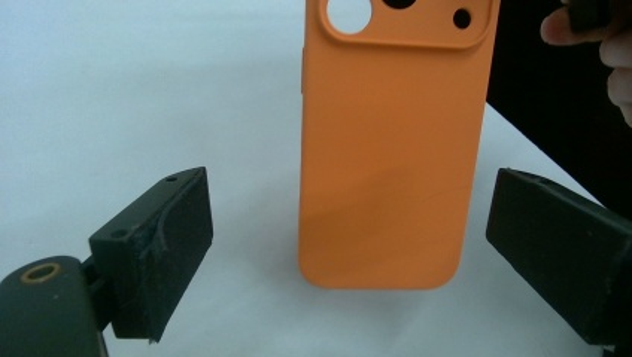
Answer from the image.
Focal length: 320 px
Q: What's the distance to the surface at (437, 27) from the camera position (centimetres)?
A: The surface at (437, 27) sits about 12.1 centimetres away.
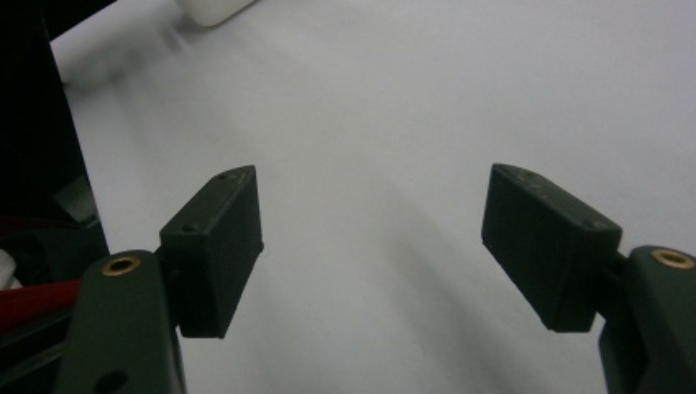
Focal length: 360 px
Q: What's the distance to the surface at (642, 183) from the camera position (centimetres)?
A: The surface at (642, 183) sits about 14.8 centimetres away.
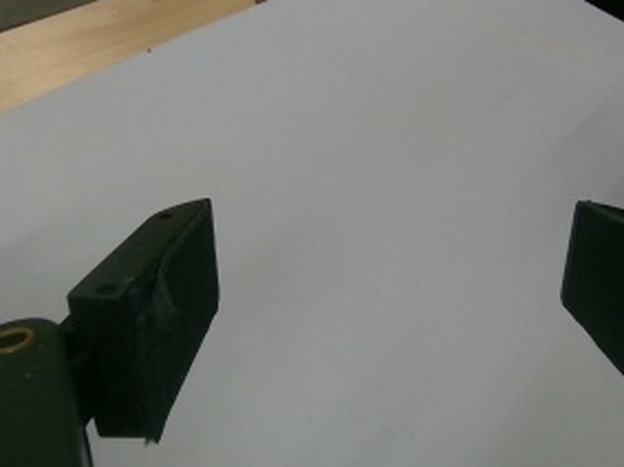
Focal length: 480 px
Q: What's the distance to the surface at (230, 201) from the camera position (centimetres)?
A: The surface at (230, 201) sits about 28.1 centimetres away.
